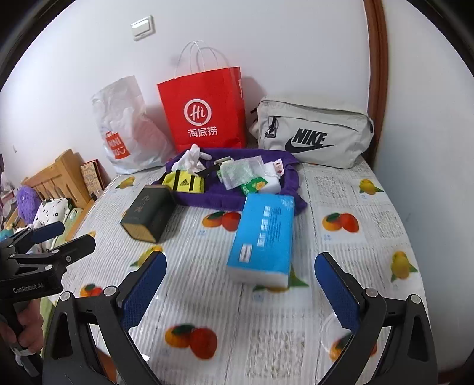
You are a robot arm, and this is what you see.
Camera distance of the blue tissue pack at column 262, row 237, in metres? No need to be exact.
0.26 m
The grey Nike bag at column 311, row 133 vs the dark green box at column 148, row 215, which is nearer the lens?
The dark green box
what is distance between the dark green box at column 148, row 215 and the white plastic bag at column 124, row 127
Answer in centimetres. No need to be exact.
31 cm
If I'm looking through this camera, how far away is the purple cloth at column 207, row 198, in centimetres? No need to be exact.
39 cm
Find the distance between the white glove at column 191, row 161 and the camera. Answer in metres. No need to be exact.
0.48 m
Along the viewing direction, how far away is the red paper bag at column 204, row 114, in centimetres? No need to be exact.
47 cm
